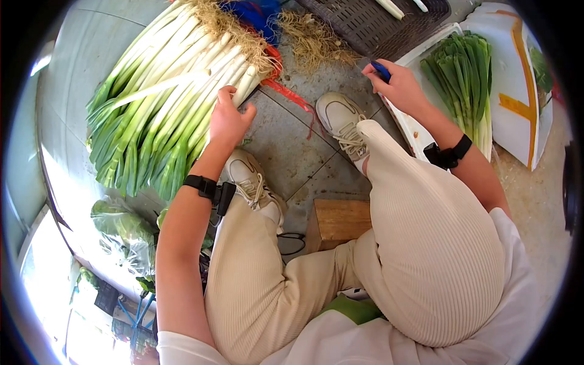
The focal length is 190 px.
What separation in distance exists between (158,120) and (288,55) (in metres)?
0.36

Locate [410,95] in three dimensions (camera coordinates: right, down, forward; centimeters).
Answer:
(19.8, -15.7, 24.0)

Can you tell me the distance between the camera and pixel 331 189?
2.089ft

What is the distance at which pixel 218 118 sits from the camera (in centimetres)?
33.7

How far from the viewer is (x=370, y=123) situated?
0.31 m

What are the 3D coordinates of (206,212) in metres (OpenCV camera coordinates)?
(-0.163, 0.044, 0.331)

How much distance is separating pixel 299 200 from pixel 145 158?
1.692ft

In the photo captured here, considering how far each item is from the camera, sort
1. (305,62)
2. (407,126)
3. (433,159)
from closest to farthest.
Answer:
(433,159)
(305,62)
(407,126)

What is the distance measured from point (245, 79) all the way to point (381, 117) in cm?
39.0

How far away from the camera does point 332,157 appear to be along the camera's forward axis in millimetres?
562

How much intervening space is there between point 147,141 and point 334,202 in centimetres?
61.3

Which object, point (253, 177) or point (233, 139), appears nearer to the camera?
point (233, 139)

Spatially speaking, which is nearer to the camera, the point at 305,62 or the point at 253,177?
the point at 305,62

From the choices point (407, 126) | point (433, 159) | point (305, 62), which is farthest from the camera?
point (407, 126)

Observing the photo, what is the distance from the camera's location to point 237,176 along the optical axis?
53.1 cm

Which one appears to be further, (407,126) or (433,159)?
(407,126)

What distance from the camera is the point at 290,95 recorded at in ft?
1.47

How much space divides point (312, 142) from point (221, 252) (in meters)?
0.38

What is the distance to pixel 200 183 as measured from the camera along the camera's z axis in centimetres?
31.0

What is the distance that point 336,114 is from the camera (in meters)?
0.43

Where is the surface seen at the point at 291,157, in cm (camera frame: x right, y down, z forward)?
(-0.3, -9.7, 55.4)

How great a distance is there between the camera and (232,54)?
29.6cm

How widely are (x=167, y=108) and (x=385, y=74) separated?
468 millimetres
